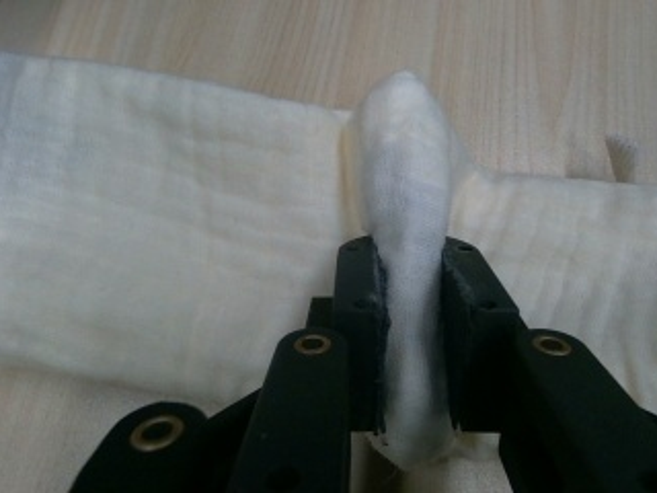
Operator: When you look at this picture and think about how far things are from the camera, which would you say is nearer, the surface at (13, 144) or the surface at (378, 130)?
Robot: The nearer one is the surface at (378, 130).
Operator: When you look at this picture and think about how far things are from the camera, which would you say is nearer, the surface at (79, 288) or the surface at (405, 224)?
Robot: The nearer one is the surface at (405, 224).
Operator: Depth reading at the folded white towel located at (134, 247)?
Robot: I'd say 122 mm.
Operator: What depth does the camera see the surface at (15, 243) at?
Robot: It's 122 mm away.
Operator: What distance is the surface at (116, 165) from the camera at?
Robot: The surface at (116, 165) sits about 130 mm away.
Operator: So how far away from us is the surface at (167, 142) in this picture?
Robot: 132 mm from the camera.
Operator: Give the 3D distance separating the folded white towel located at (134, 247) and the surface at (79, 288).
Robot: It comes to 16 mm.
